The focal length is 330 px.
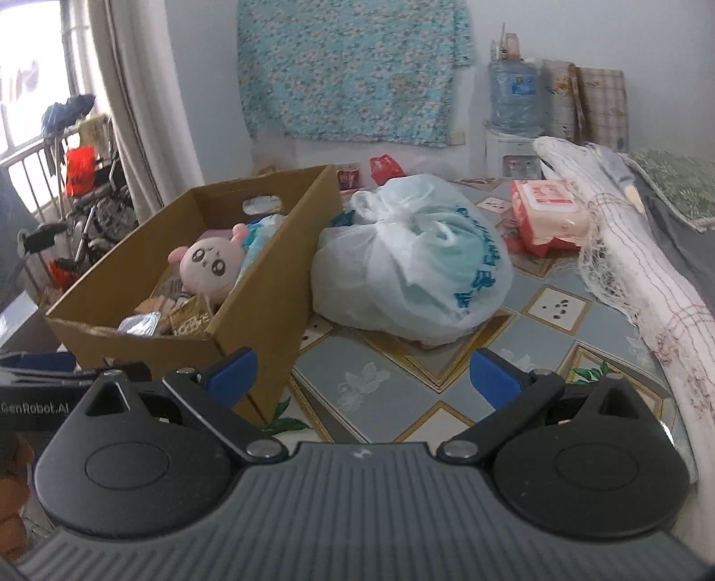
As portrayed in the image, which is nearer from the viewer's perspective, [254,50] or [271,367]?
[271,367]

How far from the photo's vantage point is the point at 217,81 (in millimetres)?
1456

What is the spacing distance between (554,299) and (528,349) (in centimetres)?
8.5

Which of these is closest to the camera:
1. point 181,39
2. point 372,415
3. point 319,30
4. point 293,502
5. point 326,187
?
point 293,502

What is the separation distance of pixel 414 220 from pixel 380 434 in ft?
0.67

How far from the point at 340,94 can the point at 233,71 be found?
0.66 metres

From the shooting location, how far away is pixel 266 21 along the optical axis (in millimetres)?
1430

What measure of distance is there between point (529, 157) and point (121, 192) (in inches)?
85.14

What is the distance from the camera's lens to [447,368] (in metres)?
0.28

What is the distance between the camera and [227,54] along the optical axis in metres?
1.49

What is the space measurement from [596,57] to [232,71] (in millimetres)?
2048

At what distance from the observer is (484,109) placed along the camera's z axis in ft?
5.13

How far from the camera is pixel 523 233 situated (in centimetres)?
41.1

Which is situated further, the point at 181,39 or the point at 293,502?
the point at 181,39

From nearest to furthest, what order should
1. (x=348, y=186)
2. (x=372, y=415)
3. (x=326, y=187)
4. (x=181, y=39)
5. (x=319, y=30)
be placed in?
(x=372, y=415) → (x=326, y=187) → (x=181, y=39) → (x=319, y=30) → (x=348, y=186)

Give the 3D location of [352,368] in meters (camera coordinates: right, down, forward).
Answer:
(-0.009, 0.086, 0.304)

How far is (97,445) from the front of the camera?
44 mm

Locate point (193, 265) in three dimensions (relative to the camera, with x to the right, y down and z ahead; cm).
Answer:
(-20.5, -1.1, 37.3)

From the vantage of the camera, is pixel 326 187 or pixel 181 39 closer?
pixel 326 187

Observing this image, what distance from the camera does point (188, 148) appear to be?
1361 millimetres

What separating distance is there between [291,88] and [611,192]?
173.2cm

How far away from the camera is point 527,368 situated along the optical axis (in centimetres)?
26.4

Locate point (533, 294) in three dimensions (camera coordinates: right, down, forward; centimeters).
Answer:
(19.1, 2.2, 34.3)
